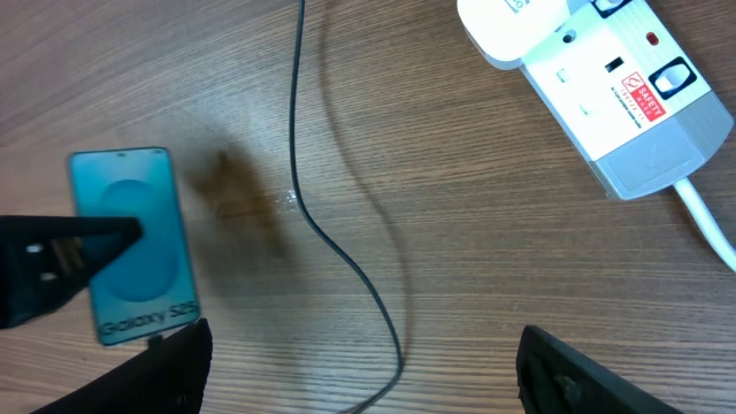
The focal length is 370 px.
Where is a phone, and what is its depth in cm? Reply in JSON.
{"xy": [123, 185], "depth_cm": 28.4}
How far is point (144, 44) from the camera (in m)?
0.343
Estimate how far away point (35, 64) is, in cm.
39.9
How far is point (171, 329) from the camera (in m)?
0.284
